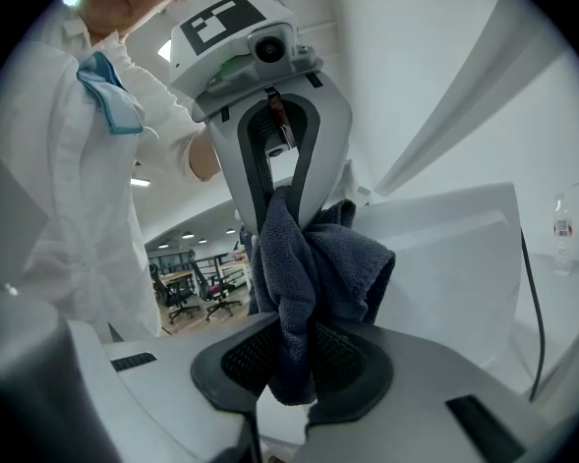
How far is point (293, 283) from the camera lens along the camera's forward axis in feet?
0.301

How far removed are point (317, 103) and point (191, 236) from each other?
239.20 inches

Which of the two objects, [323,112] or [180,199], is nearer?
[323,112]

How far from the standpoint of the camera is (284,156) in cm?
280.9

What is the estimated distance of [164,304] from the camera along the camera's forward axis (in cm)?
179.8

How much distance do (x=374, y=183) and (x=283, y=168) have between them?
168.7cm

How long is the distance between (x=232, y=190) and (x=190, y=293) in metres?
3.104

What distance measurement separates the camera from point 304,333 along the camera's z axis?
8.6 cm

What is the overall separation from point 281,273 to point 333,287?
0.035 m

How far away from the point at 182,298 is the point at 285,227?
2.974 metres

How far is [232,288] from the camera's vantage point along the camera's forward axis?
2440 mm

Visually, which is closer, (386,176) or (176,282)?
(386,176)

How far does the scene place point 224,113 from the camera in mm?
90

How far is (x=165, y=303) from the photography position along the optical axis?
71.10 inches

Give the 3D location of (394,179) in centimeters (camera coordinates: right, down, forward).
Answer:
(129.7, -66.4, 156.1)

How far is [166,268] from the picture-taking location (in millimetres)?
3716

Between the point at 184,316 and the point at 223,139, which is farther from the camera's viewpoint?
the point at 184,316

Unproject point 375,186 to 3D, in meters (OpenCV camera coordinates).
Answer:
(1.275, -0.692, 1.996)

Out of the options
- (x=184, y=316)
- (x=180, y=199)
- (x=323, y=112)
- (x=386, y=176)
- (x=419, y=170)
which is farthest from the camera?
(x=180, y=199)

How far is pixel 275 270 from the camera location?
0.310ft

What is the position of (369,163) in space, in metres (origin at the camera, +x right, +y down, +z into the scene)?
(1.194, -1.042, 1.984)

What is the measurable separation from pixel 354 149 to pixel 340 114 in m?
2.845

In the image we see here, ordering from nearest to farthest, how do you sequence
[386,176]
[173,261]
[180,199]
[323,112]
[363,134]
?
[323,112] → [386,176] → [363,134] → [180,199] → [173,261]
